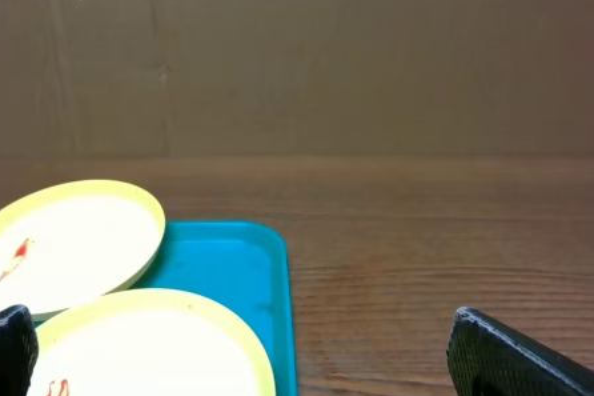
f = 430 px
the yellow-green plate at <64, 247> L/R of the jaws: left
jaw tips to the yellow-green plate at <64, 247> forward along the approach axis: 28.1 cm
